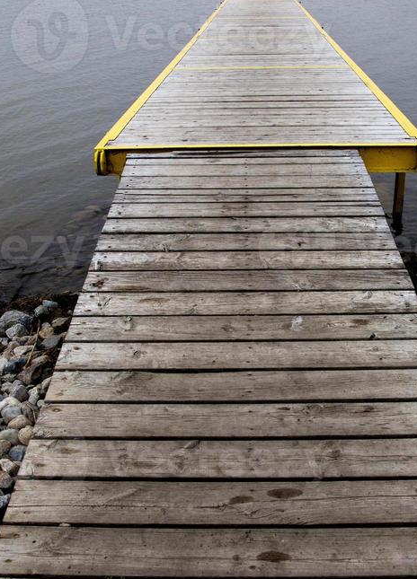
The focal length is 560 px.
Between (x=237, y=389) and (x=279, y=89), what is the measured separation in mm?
4813

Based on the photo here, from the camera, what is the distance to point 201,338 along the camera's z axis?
9.15 feet

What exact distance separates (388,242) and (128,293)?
1.64 meters

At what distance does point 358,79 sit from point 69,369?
18.0 ft

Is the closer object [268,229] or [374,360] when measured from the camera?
[374,360]

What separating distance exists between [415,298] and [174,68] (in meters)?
5.87

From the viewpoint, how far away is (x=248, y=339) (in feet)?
9.06

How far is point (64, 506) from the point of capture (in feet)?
6.80

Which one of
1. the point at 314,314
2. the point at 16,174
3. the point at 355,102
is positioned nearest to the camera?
the point at 314,314

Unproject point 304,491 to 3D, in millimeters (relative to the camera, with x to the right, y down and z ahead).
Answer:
(349, 731, 2050)

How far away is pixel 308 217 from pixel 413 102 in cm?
897

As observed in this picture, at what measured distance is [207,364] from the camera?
8.62 feet

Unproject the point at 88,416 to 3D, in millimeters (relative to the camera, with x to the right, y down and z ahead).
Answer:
(-503, 531, 2423)

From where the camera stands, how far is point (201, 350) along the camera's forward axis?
272 cm

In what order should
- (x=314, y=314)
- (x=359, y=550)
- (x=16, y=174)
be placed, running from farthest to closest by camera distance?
(x=16, y=174) → (x=314, y=314) → (x=359, y=550)

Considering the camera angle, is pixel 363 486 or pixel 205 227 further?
pixel 205 227

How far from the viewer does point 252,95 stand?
6.14 meters

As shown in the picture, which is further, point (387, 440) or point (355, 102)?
point (355, 102)

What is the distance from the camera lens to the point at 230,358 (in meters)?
2.66

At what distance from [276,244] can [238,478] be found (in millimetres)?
1714

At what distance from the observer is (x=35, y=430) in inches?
93.8

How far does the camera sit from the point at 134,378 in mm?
2589

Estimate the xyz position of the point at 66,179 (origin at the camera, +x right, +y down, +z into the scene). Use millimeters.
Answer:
(-2213, -1717, 8781)
